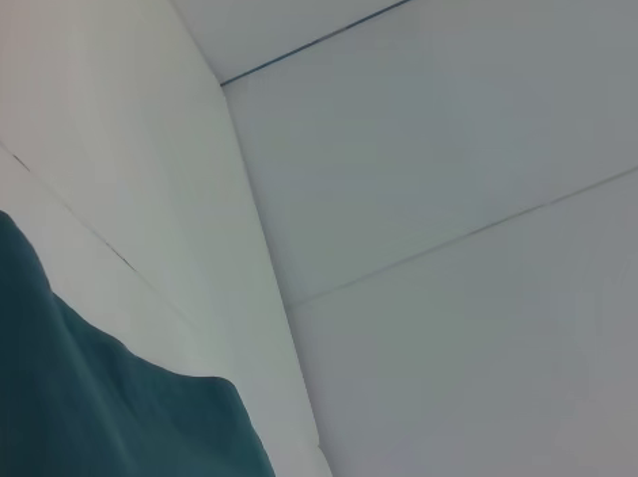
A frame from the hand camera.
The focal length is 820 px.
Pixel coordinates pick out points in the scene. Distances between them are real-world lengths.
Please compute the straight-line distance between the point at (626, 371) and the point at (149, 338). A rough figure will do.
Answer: 549 millimetres
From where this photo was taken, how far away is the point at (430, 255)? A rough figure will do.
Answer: 978 millimetres
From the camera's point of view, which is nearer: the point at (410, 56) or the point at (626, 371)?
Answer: the point at (626, 371)
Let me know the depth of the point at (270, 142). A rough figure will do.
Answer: 1116 millimetres
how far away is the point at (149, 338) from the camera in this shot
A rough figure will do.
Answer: 514 millimetres
